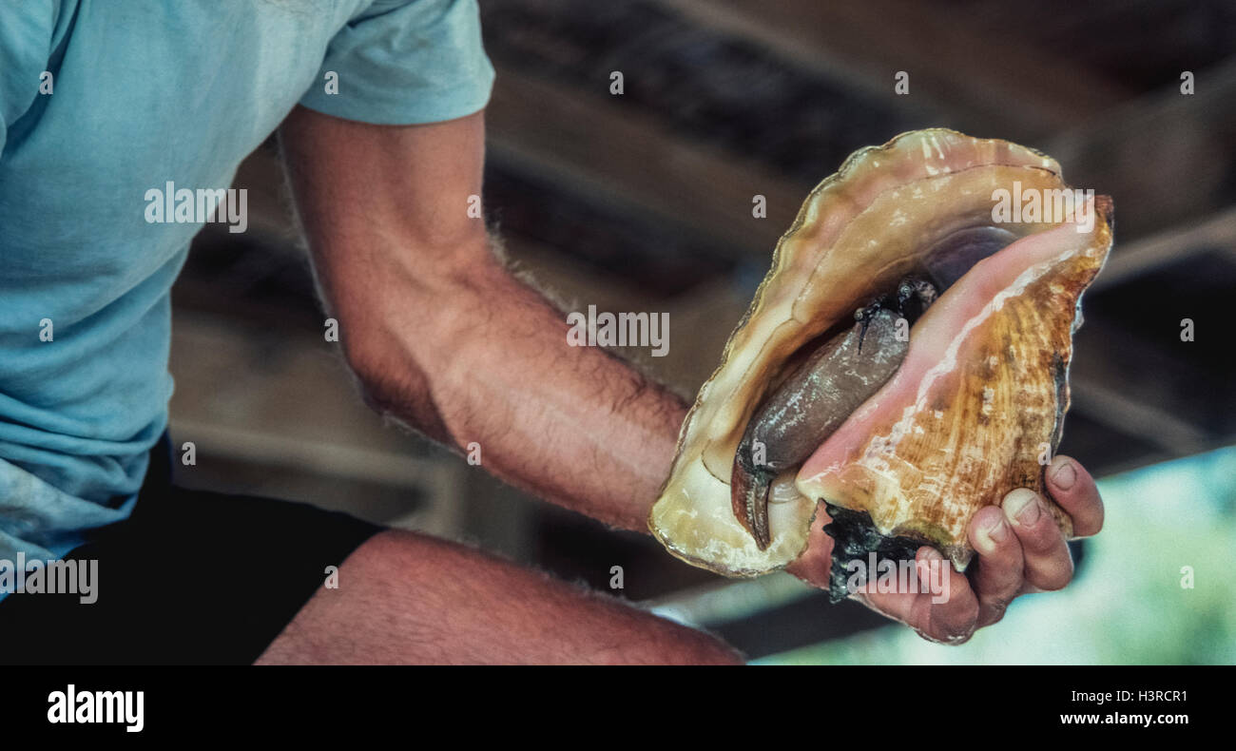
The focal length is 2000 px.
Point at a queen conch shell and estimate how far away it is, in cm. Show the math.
Location: (946, 370)
Edge pixels: (716, 569), (1057, 165)
Span in pixels = √((1057 − 716)² + (569 − 165)²) = 529 px
Actual span ≈ 21.5 cm
Depth = focal length × actual span ÷ span in pixels = 2000 × 21.5 ÷ 529 = 81.3 cm
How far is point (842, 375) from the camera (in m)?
0.82
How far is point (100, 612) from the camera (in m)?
0.88
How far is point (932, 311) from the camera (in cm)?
82.6
